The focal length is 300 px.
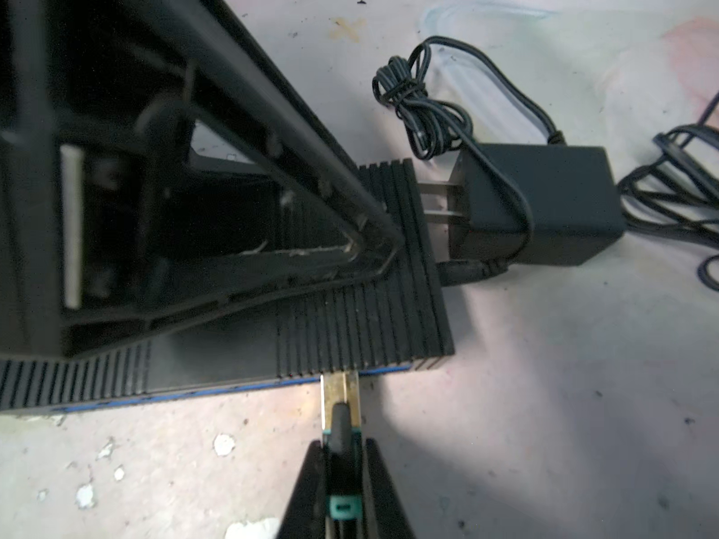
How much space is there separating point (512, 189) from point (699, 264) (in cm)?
8.4

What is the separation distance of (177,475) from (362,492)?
6.5 cm

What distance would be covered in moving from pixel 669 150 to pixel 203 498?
7.99 inches

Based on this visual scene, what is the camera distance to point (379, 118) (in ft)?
0.506

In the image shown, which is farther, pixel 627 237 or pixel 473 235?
pixel 627 237

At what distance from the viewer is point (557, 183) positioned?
4.27 inches

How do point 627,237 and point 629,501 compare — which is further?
point 627,237

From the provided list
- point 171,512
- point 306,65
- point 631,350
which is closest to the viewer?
point 171,512

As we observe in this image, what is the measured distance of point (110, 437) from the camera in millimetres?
100

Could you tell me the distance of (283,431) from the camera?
0.330ft

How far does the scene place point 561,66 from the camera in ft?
0.545

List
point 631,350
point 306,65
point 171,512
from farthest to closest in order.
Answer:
point 306,65, point 631,350, point 171,512

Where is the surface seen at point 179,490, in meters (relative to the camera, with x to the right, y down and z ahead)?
(-0.060, 0.069, 0.094)

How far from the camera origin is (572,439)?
101mm

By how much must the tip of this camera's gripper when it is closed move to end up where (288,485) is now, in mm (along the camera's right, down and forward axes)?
(-16, 11, 3)

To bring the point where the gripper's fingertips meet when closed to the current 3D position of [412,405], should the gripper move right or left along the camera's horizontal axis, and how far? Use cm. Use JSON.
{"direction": "right", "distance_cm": 2.5}

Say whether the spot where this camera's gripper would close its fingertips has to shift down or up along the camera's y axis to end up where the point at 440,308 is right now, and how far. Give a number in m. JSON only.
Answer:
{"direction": "up", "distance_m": 0.043}

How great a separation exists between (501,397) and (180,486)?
11.1 cm

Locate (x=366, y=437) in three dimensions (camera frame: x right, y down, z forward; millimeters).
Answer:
(2, 53, 100)

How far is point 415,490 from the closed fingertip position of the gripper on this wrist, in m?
0.027

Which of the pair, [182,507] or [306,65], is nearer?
[182,507]

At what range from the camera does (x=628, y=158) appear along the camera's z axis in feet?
0.471

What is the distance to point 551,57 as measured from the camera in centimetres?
16.9

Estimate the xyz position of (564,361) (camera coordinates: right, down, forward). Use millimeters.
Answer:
(71, 31, 110)

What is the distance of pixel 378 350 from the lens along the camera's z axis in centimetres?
8.7

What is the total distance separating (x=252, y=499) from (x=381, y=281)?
0.078 m

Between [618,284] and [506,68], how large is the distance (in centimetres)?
11.4
